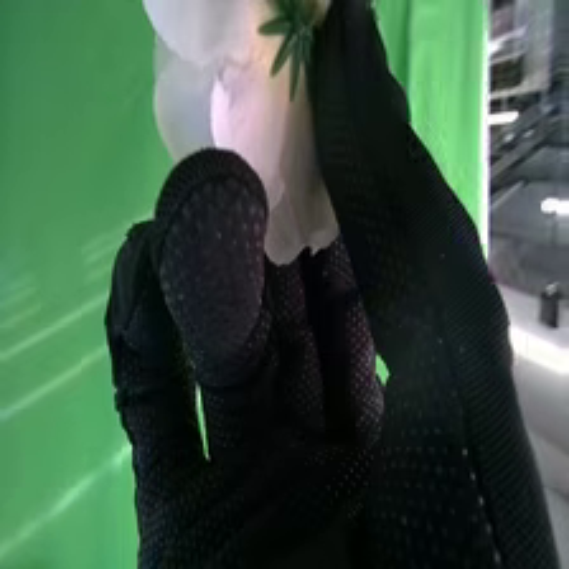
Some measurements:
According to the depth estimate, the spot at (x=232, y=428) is 0.087 m from the camera.
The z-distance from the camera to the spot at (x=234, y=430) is 0.087 m.
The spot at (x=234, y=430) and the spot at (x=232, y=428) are 0.001 m apart.
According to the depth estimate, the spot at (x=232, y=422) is 0.087 m from the camera.
